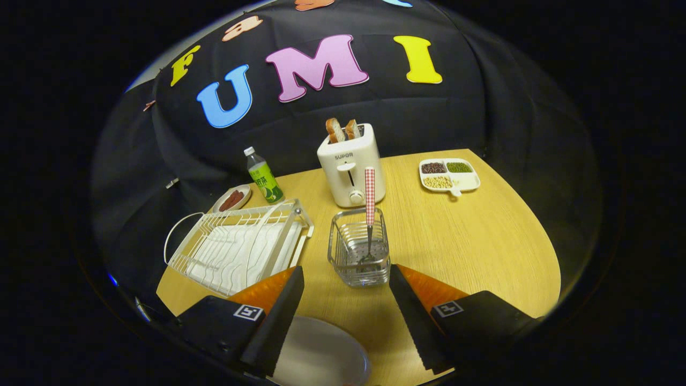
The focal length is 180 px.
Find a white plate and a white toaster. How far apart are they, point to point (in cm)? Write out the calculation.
White plate: pixel (244, 188), depth ≈ 65.3 cm
White toaster: pixel (346, 156), depth ≈ 32.1 cm
Difference in the image plane ≈ 43.9 cm
Depth difference = 65.3 − 32.1 = 33.2 cm
Total distance = √(difference in the image plane² + depth difference²) = √(43.9² + 33.2²) = 55.0 cm
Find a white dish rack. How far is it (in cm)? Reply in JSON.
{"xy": [241, 244], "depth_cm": 37.0}
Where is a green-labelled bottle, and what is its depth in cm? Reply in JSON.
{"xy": [258, 168], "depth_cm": 43.1}
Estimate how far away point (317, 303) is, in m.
0.228
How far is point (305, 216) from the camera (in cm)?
36.2
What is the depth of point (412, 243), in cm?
28.6
